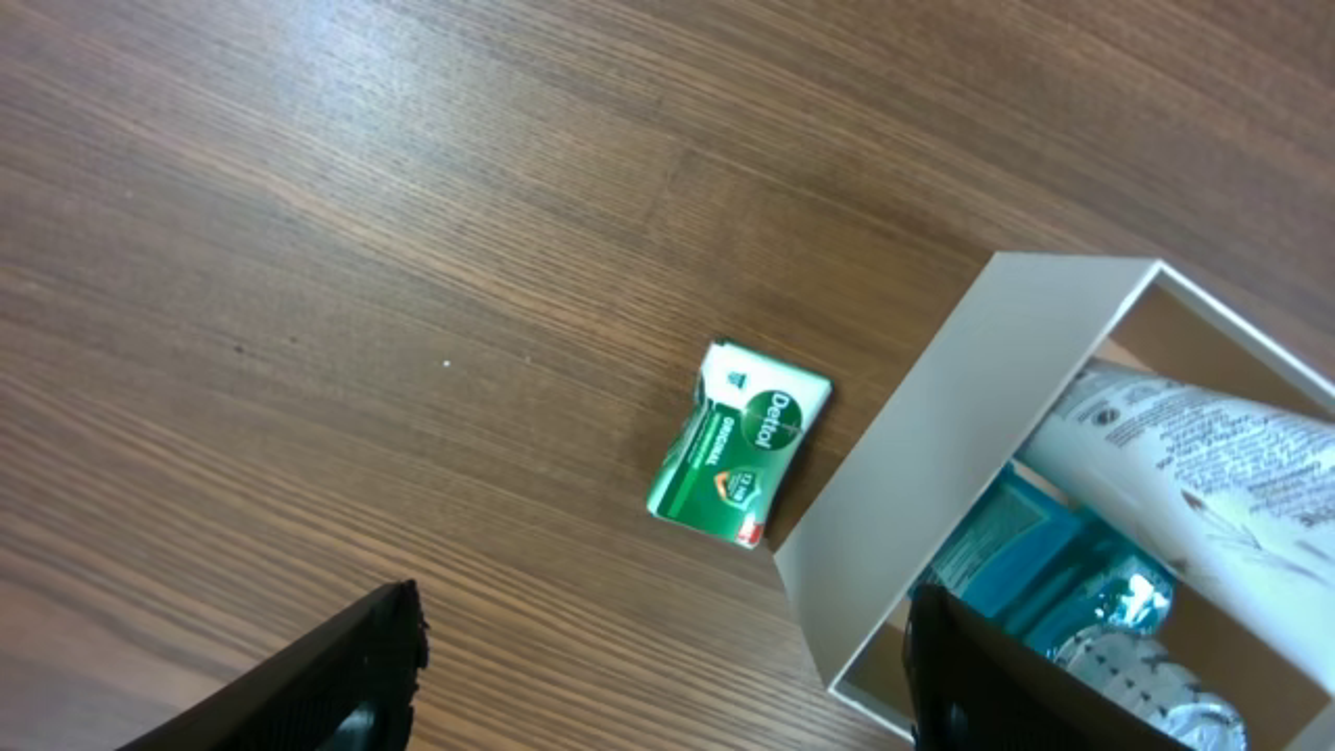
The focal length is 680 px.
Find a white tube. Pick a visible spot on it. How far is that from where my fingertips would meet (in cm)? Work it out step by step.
Where the fingertips would meet: at (662, 616), depth ≈ 9.5 cm
White tube: at (1202, 468), depth ≈ 18.9 cm
Forward = object depth − fingertip depth = 18.9 − 9.5 = 9.4 cm
Right of the fingertips ≈ 15.2 cm
Down from the fingertips ≈ -0.8 cm
Total distance = √(forward² + right² + down²) = √(9.4² + 15.2² + (-0.8)²) = 17.9 cm
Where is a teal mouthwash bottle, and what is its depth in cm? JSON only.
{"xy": [1046, 570], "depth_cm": 23.2}
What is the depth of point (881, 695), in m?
0.260
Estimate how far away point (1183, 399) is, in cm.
20.7
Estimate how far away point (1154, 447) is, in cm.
20.2
